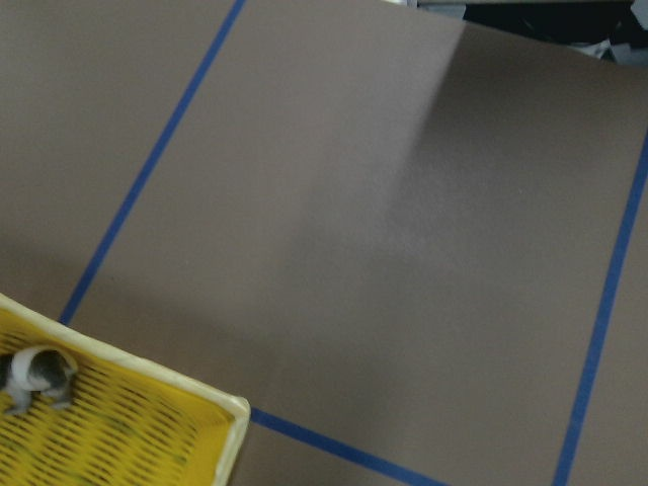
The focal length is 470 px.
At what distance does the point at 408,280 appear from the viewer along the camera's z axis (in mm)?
381

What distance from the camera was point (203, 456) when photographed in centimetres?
30.9

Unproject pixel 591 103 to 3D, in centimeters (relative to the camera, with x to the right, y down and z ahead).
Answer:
(24.0, -12.4, 41.8)

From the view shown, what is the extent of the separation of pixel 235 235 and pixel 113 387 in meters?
0.15

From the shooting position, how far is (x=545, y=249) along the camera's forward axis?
38.4cm

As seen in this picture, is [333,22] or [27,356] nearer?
[27,356]

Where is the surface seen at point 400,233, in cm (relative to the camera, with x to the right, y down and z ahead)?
(6.4, -0.7, 39.2)

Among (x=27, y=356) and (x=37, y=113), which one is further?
(x=37, y=113)

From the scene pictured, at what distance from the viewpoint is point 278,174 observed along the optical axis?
409 millimetres

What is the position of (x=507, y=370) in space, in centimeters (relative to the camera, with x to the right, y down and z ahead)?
(14.2, 9.9, 36.0)

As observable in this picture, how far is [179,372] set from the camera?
367 millimetres

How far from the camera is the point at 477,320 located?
371 mm

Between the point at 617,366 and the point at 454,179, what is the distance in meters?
0.19

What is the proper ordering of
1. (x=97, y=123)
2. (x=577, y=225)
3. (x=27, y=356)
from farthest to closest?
1. (x=97, y=123)
2. (x=577, y=225)
3. (x=27, y=356)

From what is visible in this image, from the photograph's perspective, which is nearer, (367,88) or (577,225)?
(577,225)

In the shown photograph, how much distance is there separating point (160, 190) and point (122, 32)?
0.575 ft

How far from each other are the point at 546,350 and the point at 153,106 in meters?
0.40

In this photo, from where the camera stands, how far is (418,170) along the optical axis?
40.6 centimetres

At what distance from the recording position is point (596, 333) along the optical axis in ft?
1.20

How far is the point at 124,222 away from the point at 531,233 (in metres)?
0.34

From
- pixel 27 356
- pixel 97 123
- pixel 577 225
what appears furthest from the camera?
pixel 97 123

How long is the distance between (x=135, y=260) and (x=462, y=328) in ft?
0.90

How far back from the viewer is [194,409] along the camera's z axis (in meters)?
0.32
